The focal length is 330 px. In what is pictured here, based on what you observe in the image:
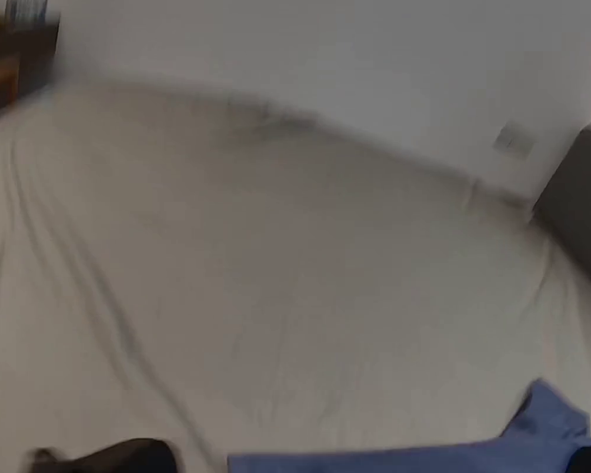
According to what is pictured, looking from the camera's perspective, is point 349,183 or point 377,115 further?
point 377,115

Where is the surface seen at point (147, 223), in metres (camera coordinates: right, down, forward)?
(-0.231, -0.025, 0.498)

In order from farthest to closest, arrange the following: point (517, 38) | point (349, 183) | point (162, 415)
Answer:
point (517, 38), point (349, 183), point (162, 415)

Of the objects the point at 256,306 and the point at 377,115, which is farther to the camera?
the point at 377,115

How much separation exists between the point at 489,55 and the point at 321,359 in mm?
1227

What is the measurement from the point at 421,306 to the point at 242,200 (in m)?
0.37

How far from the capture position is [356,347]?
1.315 ft

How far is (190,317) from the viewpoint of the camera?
0.38 meters

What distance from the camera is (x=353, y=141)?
1.19 metres

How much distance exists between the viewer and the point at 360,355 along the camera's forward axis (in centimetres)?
39.1

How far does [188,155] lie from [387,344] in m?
0.58

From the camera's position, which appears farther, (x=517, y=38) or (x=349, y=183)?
(x=517, y=38)

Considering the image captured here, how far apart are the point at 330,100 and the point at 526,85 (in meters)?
0.77

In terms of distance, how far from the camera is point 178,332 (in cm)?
35.4

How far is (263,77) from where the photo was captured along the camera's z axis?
116.0 centimetres

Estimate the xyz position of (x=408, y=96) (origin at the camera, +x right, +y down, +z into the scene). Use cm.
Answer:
(39.3, -53.0, 113.0)

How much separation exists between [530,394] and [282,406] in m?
0.38

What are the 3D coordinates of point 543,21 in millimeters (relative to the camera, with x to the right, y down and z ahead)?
(859, -872, 863)

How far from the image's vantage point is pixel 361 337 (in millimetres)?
417

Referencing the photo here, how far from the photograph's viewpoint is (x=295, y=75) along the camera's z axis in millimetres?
1144

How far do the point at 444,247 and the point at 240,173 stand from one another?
1.578 ft

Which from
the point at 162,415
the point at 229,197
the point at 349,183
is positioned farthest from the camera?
the point at 349,183

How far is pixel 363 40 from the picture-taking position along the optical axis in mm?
1048
